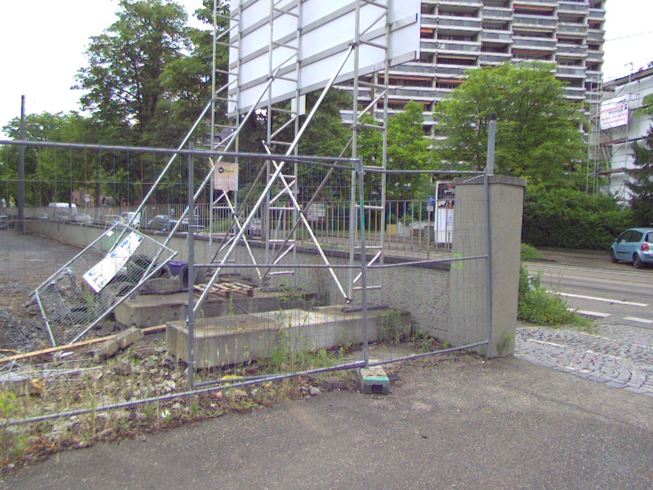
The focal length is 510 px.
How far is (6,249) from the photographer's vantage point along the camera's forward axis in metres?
18.4

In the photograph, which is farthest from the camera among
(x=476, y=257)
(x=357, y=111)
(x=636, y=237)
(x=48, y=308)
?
(x=636, y=237)

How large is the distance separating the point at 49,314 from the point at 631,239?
2250 centimetres

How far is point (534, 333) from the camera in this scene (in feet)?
25.2

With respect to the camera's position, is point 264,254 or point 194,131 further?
point 194,131

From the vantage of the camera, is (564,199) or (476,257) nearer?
(476,257)

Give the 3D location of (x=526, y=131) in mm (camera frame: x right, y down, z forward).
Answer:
(10385, -5739, 28077)

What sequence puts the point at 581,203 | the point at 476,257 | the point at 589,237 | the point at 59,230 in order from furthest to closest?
the point at 581,203 → the point at 589,237 → the point at 59,230 → the point at 476,257

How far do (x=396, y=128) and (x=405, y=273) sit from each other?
46.0 metres

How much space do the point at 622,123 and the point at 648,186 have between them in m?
14.4

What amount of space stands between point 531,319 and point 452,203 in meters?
3.89

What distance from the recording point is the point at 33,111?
5011 centimetres

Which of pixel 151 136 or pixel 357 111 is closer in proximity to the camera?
pixel 357 111

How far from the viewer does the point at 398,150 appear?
49.7m

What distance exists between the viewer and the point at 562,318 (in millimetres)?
9373

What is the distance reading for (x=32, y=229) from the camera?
109ft

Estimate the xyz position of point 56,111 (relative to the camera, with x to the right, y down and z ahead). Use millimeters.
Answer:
(-28266, -13494, 50798)

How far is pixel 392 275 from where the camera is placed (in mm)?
7092

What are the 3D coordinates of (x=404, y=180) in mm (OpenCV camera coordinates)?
(9061, -7405, 62455)

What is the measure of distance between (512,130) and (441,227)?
24.2 m

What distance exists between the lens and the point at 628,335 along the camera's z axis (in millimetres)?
8221

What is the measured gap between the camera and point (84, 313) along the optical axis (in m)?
6.54

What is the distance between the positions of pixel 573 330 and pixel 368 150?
44573 mm
